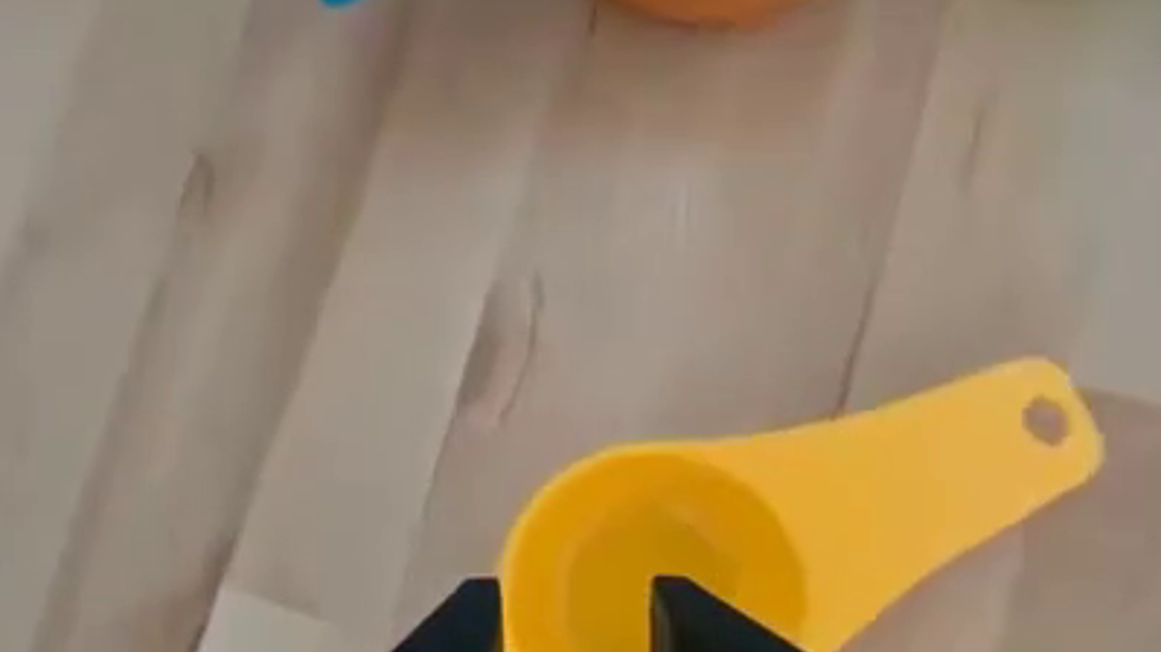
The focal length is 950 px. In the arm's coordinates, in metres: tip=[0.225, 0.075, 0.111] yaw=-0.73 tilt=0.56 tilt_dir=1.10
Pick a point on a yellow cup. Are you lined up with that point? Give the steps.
Yellow cup: pixel (592, 569)
Where the gripper would land: (615, 619)
Offset right in the picture ≈ -0.004 m
Offset up in the picture ≈ 0.011 m
Picture right, in the arm's axes = (cos(yaw), sin(yaw)) = (cos(-0.73), sin(-0.73)) = (0.745, -0.667)
Picture up, in the arm's axes = (-sin(yaw), cos(yaw)) = (0.667, 0.745)
Move = offset right × picture right + offset up × picture up = -0.004 × (0.745, -0.667) + 0.011 × (0.667, 0.745) = (0.004, 0.011) m
New position = tip + move = (0.225, 0.075) + (0.004, 0.011) = (0.229, 0.086) m
Distance to move = √(0.004² + 0.011²) = 0.012 m
Lined up (within 0.02 m)? 0.012 < 0.02, so yes
